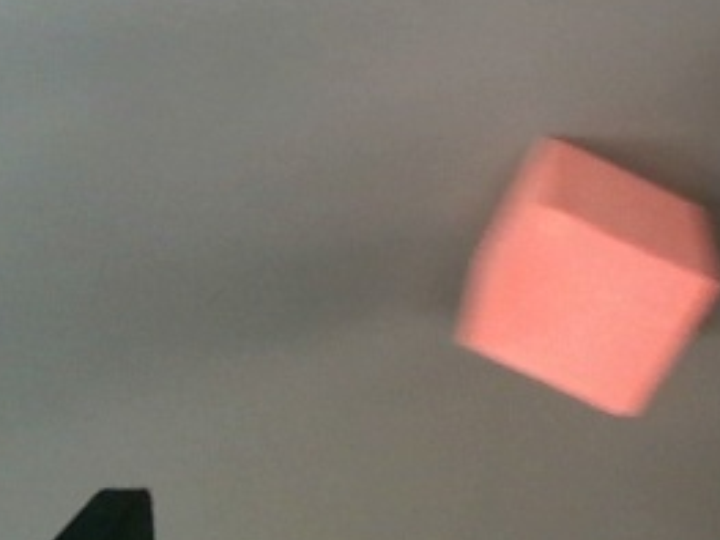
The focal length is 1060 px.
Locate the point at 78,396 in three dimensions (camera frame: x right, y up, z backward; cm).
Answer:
(-11.6, -5.1, -48.0)

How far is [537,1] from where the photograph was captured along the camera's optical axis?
359 millimetres

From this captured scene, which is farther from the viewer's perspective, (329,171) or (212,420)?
(212,420)

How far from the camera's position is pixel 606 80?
367 mm

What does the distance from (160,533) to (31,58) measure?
221mm

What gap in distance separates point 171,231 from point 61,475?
13.8cm

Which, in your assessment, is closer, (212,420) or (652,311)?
(652,311)

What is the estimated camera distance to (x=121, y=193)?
429 mm

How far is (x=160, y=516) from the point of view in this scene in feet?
1.657

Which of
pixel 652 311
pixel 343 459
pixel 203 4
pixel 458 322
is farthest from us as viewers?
pixel 343 459

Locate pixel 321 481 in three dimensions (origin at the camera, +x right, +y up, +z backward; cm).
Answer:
(-1.4, -8.9, -47.8)

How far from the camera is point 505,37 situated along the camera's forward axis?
36.7cm

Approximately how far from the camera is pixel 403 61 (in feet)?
1.245

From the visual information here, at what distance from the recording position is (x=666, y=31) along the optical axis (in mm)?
354

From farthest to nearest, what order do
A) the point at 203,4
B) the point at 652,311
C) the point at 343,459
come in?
the point at 343,459 → the point at 203,4 → the point at 652,311

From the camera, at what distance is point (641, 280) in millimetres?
339

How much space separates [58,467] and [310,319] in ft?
0.467

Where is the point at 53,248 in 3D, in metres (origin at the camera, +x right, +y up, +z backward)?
(-0.119, 0.010, -0.447)

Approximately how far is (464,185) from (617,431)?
0.125 metres

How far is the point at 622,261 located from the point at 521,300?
37mm

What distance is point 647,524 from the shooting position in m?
0.457

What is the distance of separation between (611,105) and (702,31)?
0.042 meters
